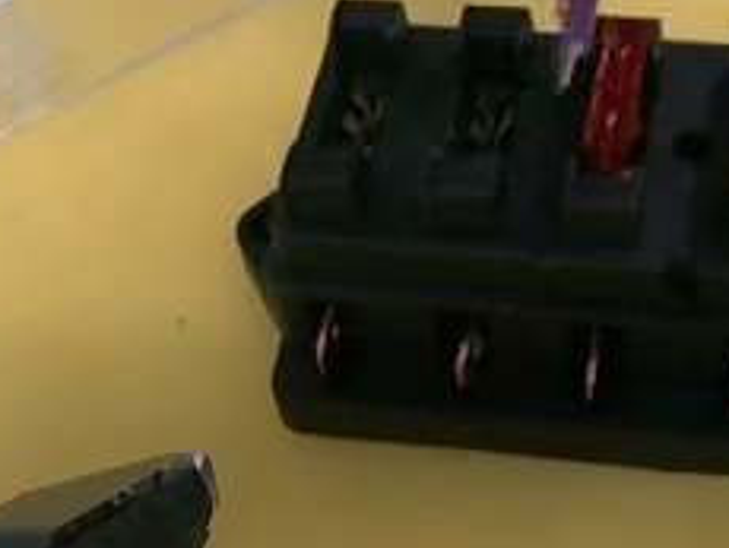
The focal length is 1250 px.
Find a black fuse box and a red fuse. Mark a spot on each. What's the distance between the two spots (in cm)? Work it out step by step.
Black fuse box: pixel (473, 289), depth ≈ 14.7 cm
Red fuse: pixel (616, 121), depth ≈ 14.3 cm
Difference in the image plane ≈ 2.5 cm
Depth difference = 14.7 - 14.3 = 0.4 cm
Total distance = √(difference in the image plane² + depth difference²) = √(2.5² + 0.4²) = 2.5 cm
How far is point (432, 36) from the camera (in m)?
0.157
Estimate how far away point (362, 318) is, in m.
0.154
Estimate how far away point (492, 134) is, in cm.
15.0
